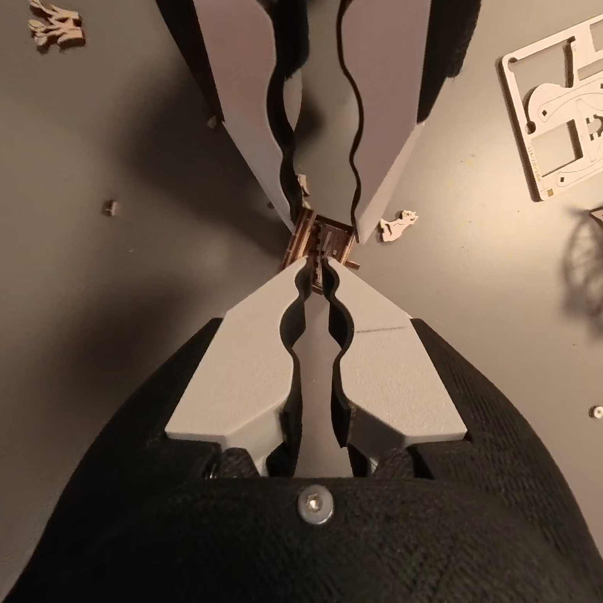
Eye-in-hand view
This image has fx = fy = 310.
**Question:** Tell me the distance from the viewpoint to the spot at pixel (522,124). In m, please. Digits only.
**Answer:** 0.178

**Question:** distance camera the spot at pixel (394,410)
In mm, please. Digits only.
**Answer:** 69

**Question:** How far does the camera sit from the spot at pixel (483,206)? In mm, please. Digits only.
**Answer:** 187

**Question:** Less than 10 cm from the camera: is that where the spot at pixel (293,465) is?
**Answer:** Nope

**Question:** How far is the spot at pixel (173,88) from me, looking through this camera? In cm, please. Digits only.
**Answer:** 15.0

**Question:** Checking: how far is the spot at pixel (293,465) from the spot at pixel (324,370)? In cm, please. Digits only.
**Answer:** 6.2

